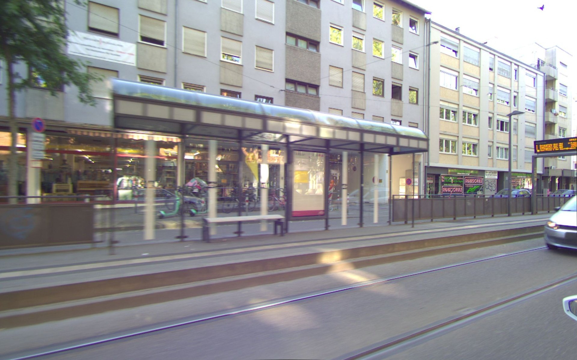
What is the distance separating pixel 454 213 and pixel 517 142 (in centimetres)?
2911

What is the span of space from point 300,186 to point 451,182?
23.9 meters

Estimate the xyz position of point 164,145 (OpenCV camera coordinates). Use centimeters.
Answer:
(-769, -216, 1800)

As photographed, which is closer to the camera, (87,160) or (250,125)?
(250,125)

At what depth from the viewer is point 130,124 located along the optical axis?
232 inches

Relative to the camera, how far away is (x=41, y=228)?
5208mm

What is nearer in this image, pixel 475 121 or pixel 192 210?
pixel 192 210

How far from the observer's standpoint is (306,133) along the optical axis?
6401 mm

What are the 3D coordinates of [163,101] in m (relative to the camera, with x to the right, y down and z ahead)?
(-2.10, -1.29, 4.90)

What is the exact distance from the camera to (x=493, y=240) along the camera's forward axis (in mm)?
7953

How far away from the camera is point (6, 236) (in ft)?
16.3

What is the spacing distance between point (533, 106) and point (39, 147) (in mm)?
45469

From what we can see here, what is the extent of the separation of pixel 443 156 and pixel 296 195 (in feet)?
74.6

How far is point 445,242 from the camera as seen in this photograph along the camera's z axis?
7.08 meters

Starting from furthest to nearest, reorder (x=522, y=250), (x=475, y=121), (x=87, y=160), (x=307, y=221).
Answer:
(x=87, y=160) → (x=475, y=121) → (x=307, y=221) → (x=522, y=250)

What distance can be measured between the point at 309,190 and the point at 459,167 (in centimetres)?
2477

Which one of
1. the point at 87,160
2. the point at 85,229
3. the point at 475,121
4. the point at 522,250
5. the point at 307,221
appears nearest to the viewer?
the point at 85,229

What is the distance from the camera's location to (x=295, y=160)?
7.78 metres

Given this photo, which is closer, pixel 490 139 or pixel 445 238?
pixel 445 238

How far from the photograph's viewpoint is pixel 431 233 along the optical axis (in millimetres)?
7055

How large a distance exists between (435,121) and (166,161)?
21.7m

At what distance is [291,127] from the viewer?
616cm

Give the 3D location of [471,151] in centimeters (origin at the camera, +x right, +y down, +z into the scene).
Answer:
(1862, -305, 3042)
